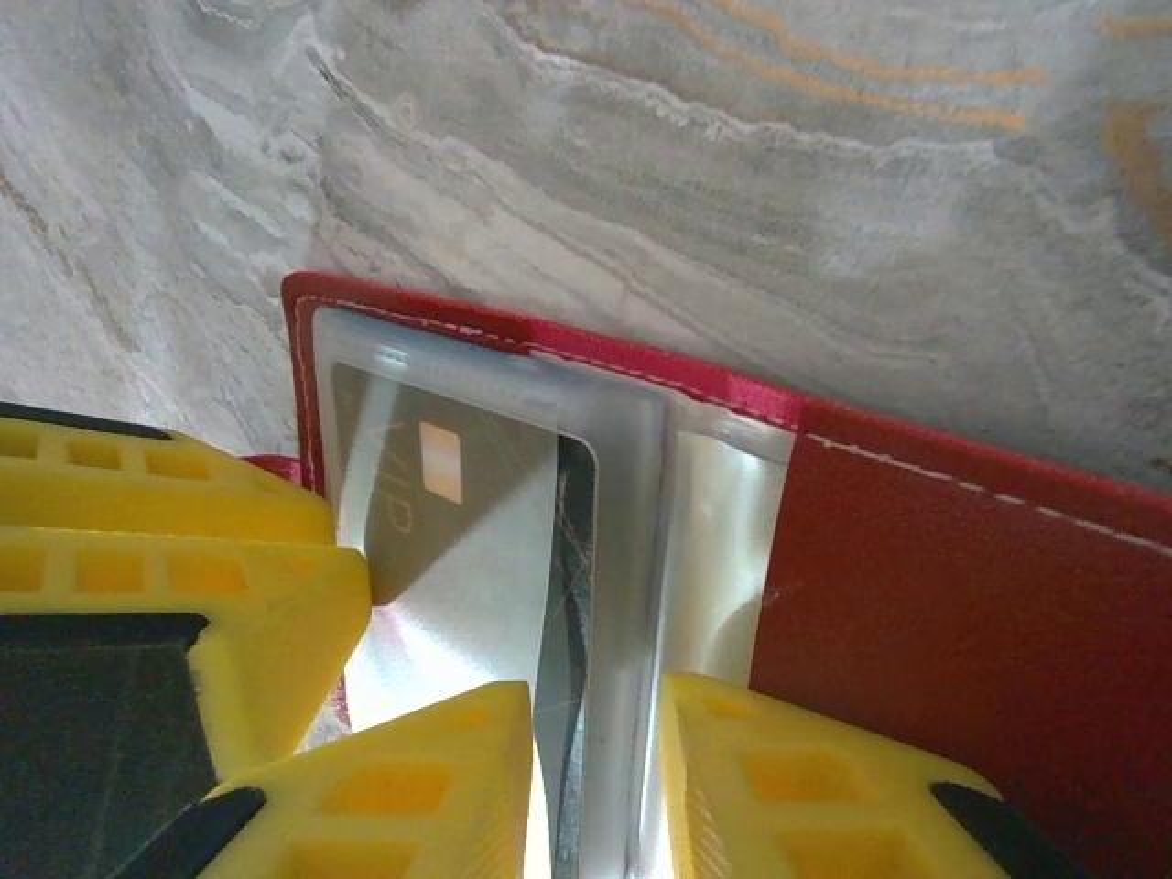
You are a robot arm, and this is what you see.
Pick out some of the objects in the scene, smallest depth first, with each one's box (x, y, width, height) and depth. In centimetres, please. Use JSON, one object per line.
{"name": "red leather wallet", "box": [282, 273, 890, 602], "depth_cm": 6.6}
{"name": "silver plastic card", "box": [313, 309, 480, 570], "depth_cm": 9.4}

